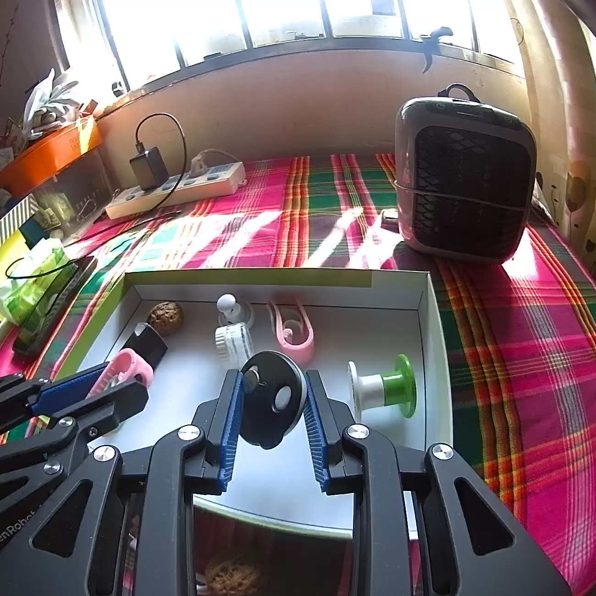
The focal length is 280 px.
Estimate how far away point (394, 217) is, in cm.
25.4
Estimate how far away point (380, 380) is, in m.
0.13
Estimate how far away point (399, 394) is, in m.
0.12
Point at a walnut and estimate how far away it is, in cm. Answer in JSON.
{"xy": [165, 317], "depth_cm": 19.6}
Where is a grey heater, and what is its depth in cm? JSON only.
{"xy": [464, 184], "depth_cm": 15.2}
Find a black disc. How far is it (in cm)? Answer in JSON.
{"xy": [272, 404], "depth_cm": 10.9}
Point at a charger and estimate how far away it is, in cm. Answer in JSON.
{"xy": [149, 169], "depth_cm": 38.6}
